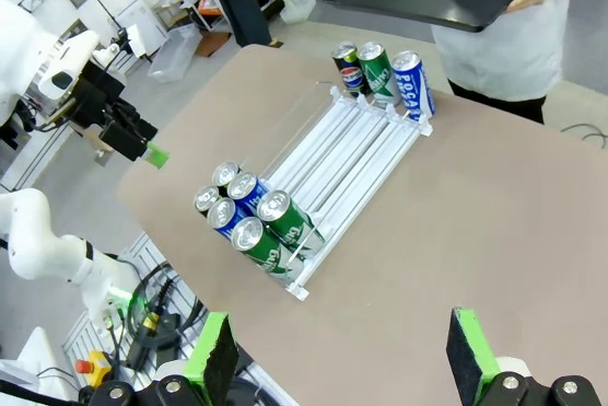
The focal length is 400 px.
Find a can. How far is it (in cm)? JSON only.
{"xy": [407, 64], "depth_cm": 63.6}
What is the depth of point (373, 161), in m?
0.712
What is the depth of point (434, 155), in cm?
67.7
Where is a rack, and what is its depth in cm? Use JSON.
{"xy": [341, 159], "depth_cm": 74.0}
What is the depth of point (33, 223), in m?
0.648
